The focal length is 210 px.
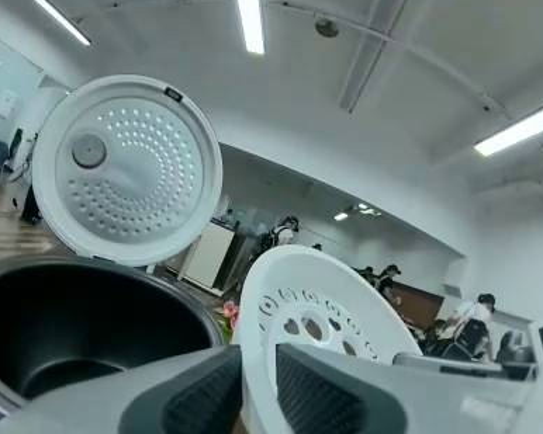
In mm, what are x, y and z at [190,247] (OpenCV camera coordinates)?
(-1134, 426, 2825)

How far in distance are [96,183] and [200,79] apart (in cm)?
392.2

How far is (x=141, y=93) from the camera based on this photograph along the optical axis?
24.8 cm

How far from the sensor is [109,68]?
11.127 feet

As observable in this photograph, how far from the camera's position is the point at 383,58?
76.78 inches

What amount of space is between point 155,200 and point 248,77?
3.668 m

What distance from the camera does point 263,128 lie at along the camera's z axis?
10.141 ft

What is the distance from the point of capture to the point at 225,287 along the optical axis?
3008 mm

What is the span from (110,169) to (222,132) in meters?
3.164

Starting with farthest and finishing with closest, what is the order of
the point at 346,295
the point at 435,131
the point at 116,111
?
the point at 435,131 → the point at 116,111 → the point at 346,295

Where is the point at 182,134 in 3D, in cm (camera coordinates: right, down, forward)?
(-13.2, -12.8, 29.8)

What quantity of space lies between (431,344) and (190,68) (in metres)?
5.770

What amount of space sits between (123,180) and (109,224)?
63mm

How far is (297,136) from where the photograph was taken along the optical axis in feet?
10.017

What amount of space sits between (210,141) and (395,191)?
3200 millimetres

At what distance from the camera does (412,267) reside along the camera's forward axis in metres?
4.147

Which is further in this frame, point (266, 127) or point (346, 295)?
point (266, 127)

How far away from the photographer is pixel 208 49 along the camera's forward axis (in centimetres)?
314.1

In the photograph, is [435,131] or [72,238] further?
[435,131]

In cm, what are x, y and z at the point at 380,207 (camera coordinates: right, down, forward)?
(153.5, -15.9, 286.2)

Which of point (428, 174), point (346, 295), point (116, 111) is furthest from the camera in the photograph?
point (428, 174)

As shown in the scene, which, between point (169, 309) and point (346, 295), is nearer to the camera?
point (346, 295)

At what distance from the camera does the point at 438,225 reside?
2.776m
